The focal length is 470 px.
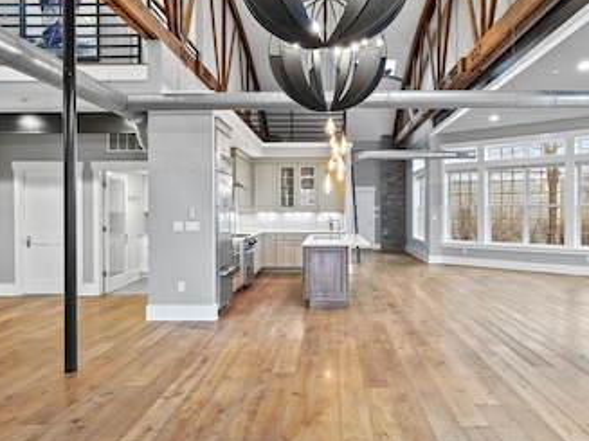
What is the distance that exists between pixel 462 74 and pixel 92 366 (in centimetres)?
593

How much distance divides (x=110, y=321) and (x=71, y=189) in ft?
7.70

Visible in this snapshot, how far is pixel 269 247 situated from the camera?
10.3m

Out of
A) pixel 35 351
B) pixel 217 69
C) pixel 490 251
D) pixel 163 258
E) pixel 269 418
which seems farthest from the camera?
pixel 490 251

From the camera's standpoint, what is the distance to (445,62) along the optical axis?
792 centimetres

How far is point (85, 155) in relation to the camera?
7.60 m

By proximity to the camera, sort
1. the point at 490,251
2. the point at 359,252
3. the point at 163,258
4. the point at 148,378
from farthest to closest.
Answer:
the point at 359,252
the point at 490,251
the point at 163,258
the point at 148,378

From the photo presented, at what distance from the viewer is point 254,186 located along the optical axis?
11056 millimetres

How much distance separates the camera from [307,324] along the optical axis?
5503mm

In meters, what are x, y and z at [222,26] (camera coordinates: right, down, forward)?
(-1.13, -3.15, 7.64)

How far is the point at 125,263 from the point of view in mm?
8898

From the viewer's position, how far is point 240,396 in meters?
3.40

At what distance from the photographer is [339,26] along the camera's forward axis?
1.68m

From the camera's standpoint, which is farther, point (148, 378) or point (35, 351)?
point (35, 351)

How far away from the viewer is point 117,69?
5.64m

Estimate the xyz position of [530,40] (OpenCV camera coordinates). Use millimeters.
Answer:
(2720, -2067, 5140)

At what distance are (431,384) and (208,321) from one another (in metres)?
3.12

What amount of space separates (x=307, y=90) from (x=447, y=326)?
3404 millimetres

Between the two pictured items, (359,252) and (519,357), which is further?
(359,252)

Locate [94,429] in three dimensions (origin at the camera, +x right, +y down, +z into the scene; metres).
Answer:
(-1.21, 1.28, 2.98)

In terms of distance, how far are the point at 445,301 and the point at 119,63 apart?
5464 millimetres

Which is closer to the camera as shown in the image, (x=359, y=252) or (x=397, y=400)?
(x=397, y=400)

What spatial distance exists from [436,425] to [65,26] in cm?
424
